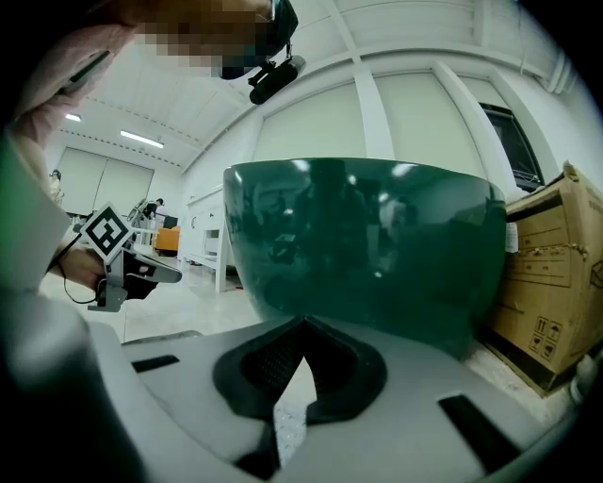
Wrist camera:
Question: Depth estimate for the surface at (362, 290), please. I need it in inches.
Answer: 11.9 inches.

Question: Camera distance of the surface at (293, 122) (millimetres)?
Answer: 1625 millimetres.

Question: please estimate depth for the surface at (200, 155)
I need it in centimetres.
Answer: 299.5 centimetres.

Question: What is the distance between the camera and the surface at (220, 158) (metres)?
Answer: 2.418 metres.

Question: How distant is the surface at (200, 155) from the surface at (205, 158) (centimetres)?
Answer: 53.0 centimetres.

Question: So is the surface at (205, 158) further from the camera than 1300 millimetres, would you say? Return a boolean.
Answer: True

